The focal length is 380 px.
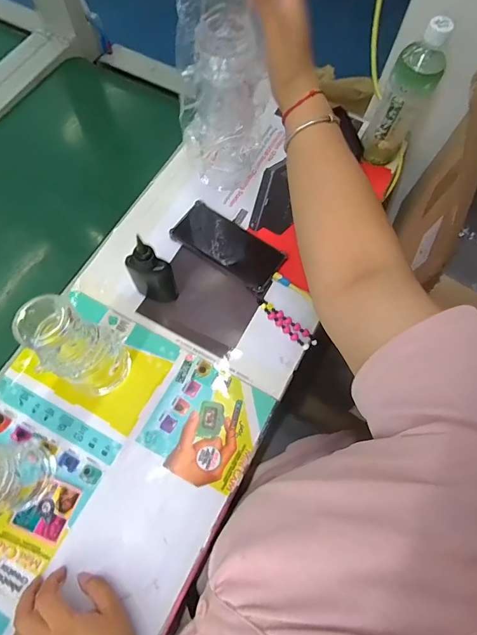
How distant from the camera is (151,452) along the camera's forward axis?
1.518ft

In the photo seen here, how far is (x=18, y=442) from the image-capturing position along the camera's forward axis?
46.0 cm

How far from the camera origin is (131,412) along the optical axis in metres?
0.483

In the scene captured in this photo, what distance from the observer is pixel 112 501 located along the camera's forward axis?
1.456 ft

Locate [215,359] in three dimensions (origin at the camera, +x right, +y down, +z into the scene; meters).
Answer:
(-0.031, 0.057, 0.510)

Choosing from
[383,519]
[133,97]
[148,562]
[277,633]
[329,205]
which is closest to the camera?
[383,519]

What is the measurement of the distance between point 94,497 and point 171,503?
91 mm

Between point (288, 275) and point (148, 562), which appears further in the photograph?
point (288, 275)

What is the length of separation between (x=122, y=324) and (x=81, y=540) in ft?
0.869

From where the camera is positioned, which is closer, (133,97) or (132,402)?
(132,402)

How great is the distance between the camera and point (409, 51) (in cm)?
51.5

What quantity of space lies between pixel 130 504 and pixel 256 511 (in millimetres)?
198

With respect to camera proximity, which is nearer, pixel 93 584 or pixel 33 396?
pixel 93 584

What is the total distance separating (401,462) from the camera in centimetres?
22.9

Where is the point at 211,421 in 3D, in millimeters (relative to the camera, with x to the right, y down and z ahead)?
(-35, 134, 482)

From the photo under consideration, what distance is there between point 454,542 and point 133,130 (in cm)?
92.6

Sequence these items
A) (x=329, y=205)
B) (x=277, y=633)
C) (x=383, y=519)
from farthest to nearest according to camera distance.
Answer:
(x=329, y=205) → (x=277, y=633) → (x=383, y=519)

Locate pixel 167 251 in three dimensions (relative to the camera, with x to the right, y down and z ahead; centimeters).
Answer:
(-10.6, -9.8, 56.5)

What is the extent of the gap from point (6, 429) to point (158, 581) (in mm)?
257

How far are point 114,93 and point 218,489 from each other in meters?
0.804

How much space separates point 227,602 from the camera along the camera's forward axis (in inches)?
11.01

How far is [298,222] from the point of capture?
411mm

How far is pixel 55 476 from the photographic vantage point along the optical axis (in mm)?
447
